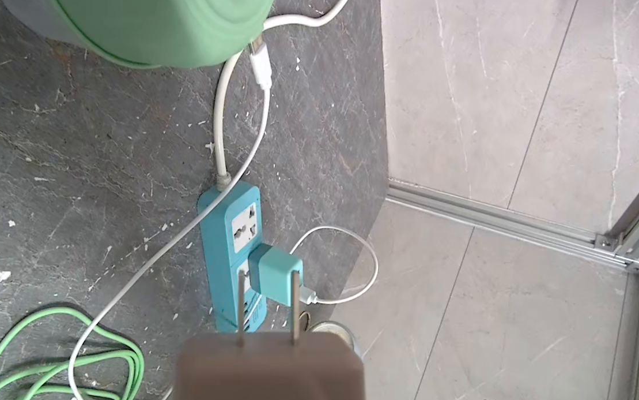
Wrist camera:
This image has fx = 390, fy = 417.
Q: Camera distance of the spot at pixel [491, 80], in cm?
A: Roughly 63.9 cm.
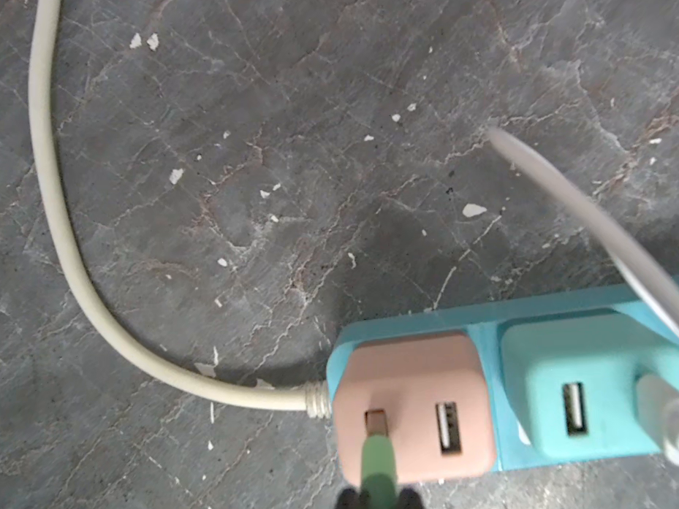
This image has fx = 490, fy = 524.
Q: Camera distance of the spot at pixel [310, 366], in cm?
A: Roughly 20.7 cm.
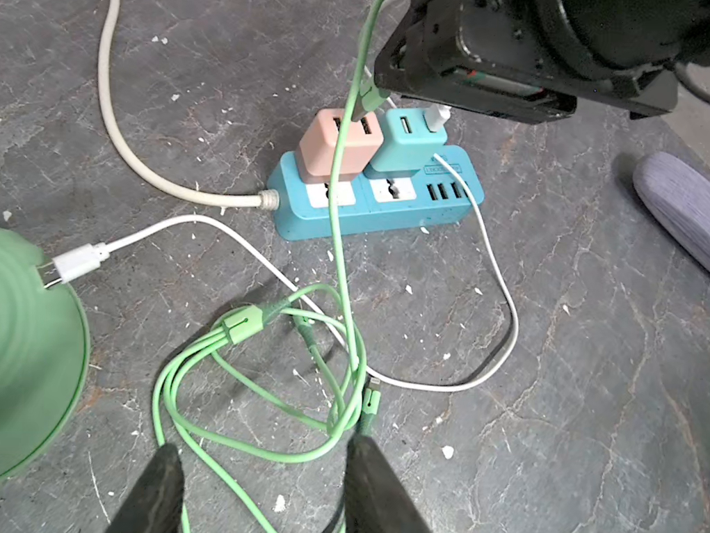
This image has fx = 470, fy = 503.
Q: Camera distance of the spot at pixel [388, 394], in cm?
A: Roughly 31.7 cm.
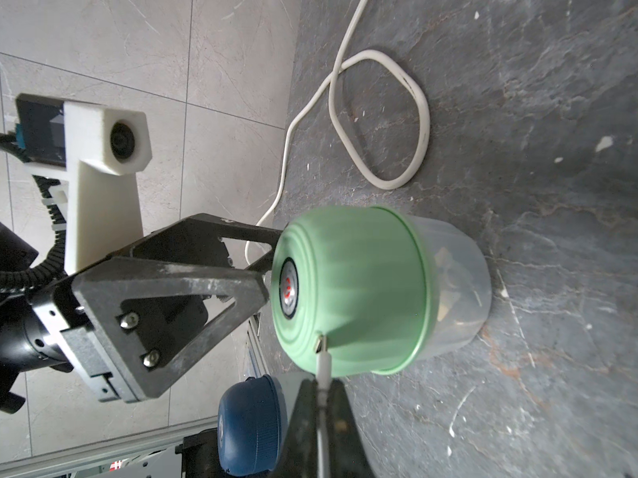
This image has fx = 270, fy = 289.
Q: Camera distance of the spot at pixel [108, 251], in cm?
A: Roughly 14.9 cm.
